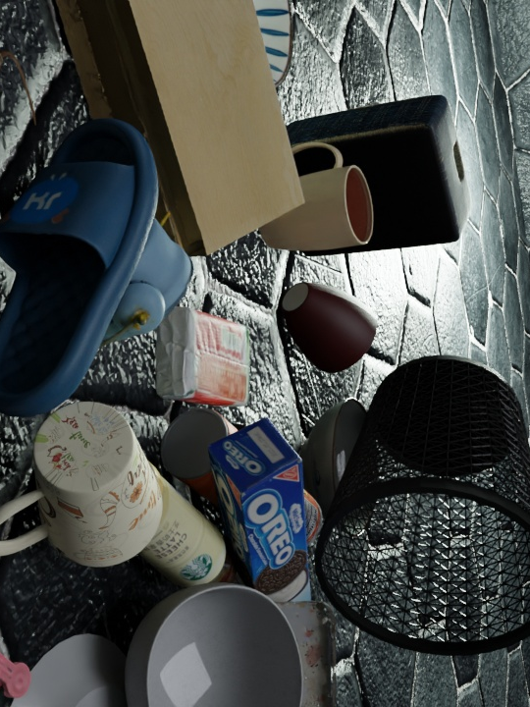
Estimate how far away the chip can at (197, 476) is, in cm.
80.5
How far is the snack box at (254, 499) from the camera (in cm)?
74.8
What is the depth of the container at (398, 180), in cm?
98.1
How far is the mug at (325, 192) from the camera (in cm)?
93.6
